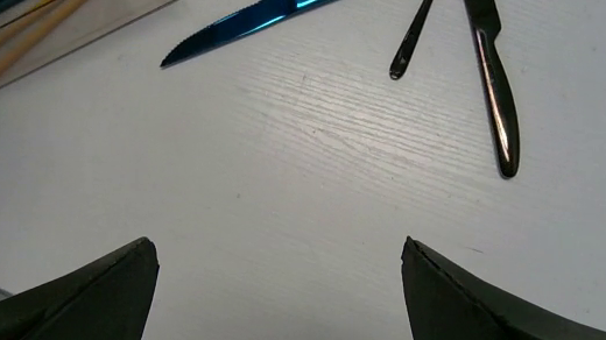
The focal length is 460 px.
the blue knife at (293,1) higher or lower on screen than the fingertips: higher
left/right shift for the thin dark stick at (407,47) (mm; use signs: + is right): 83
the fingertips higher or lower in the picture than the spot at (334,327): higher
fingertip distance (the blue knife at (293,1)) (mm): 246
